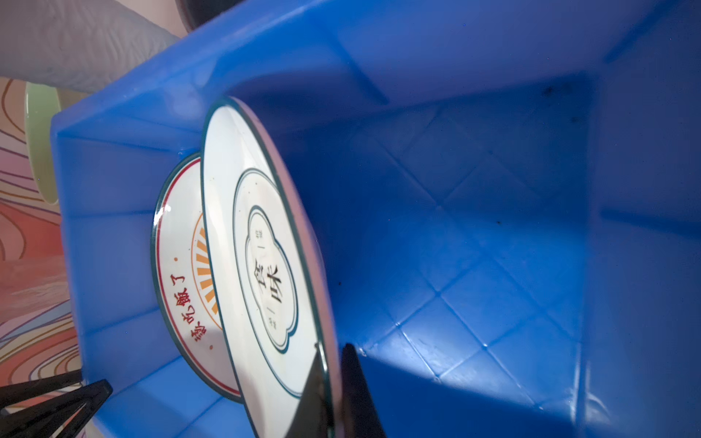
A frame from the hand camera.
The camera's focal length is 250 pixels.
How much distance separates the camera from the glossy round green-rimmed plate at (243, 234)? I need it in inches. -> Approximately 6.7 inches
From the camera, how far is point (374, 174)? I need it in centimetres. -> Approximately 16.4 centimetres
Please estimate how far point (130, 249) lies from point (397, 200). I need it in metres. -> Approximately 0.259 metres
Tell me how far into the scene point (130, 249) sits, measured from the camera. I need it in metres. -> Approximately 0.242 metres
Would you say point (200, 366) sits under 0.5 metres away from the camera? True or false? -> True
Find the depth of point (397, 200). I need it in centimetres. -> Approximately 15.8 centimetres
